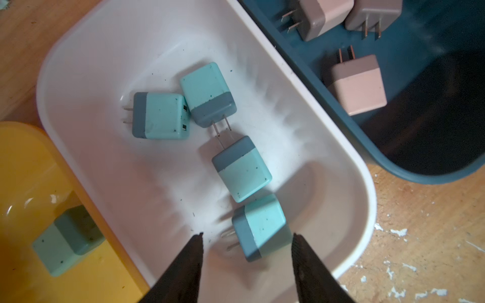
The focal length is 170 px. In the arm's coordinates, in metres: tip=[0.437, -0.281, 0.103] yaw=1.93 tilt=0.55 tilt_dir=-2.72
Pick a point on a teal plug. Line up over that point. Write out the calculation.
Teal plug: at (262, 225)
Going straight down, the gripper lands at: (247, 211)
Gap right in the image ≈ 0.013 m
Gap up in the image ≈ -0.010 m
Image right, in the arm's axes = (cos(yaw), sin(yaw)) = (cos(1.93), sin(1.93)) = (-0.352, 0.936)
Image up, in the arm's axes = (-sin(yaw), cos(yaw)) = (-0.936, -0.352)
Move = gap right · image right + gap up · image up = 0.013 · (-0.352, 0.936) + (-0.010) · (-0.936, -0.352) = (0.005, 0.016) m
Target = tip + move = (0.437, -0.281) + (0.005, 0.016) = (0.442, -0.265) m
Distance to move = √(0.005² + 0.016²) = 0.017 m
Lined up already (within 0.02 m)? 0.017 < 0.02, so yes
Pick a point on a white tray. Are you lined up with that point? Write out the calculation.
White tray: at (105, 39)
Going straight down, the gripper lands at: (247, 211)
Gap right in the image ≈ -0.118 m
Gap up in the image ≈ 0.137 m
Image right, in the arm's axes = (cos(yaw), sin(yaw)) = (cos(1.93), sin(1.93)) = (-0.352, 0.936)
Image up, in the arm's axes = (-sin(yaw), cos(yaw)) = (-0.936, -0.352)
Move = gap right · image right + gap up · image up = -0.118 · (-0.352, 0.936) + 0.137 · (-0.936, -0.352) = (-0.087, -0.159) m
Target = tip + move = (0.437, -0.281) + (-0.087, -0.159) = (0.350, -0.440) m
Distance to move = √((-0.087)² + (-0.159)²) = 0.181 m
Lined up (within 0.02 m)? 0.181 ≥ 0.02, so no
